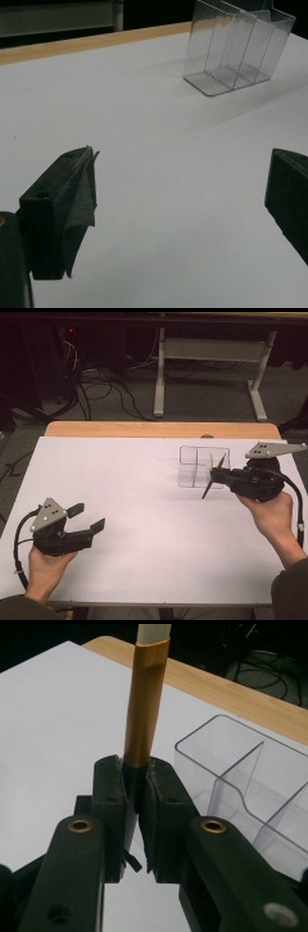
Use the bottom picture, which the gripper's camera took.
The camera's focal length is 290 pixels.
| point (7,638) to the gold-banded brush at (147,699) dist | 98.9 centimeters |
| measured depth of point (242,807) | 21.3 centimeters |
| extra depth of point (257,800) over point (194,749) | 6.7 centimeters |
